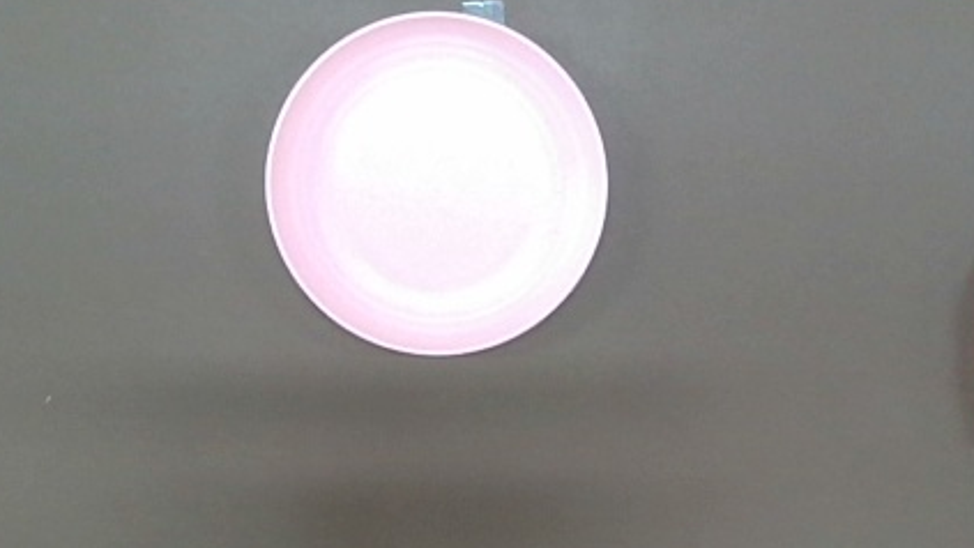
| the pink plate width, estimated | 7.8 inches |
